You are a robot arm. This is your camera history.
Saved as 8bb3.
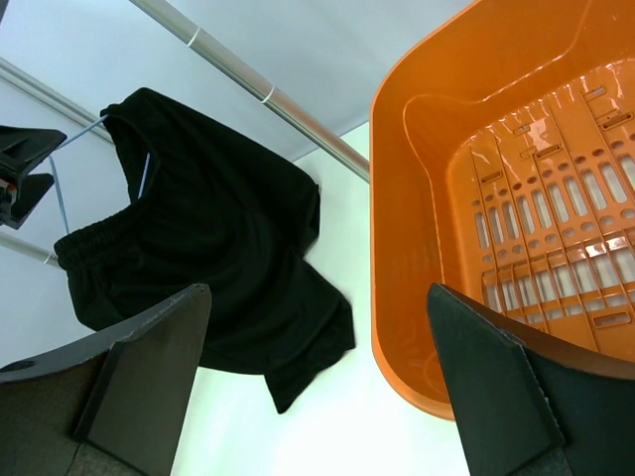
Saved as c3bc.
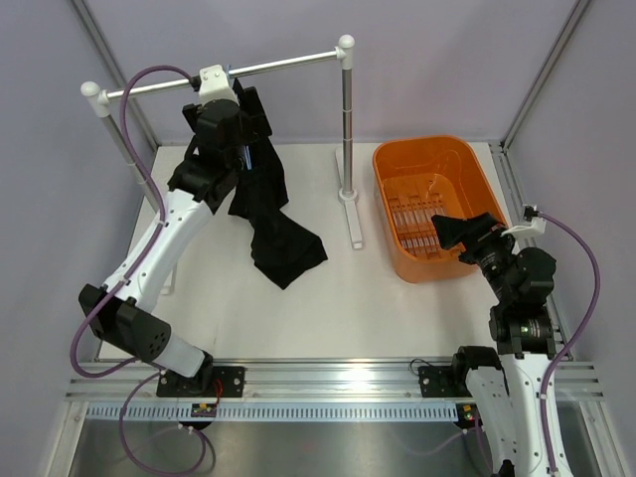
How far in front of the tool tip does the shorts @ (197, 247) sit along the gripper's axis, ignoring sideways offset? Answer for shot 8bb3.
About 26.6 centimeters.
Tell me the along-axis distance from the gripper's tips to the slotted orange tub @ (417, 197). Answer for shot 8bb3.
About 23.0 centimeters.
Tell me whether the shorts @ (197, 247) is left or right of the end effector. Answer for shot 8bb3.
Left.
